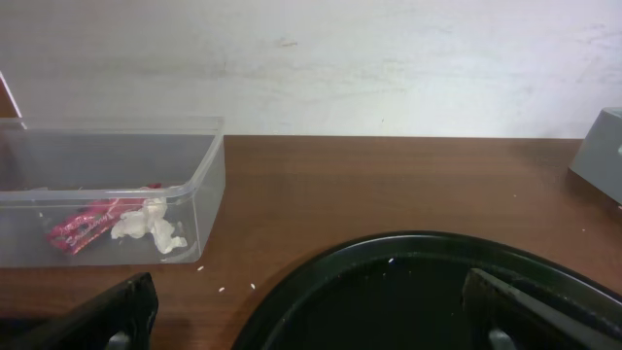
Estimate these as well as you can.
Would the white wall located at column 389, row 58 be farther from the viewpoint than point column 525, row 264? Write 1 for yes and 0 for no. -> 1
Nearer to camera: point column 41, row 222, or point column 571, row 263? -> Point column 41, row 222
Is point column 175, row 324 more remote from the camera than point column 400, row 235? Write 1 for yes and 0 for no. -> 0
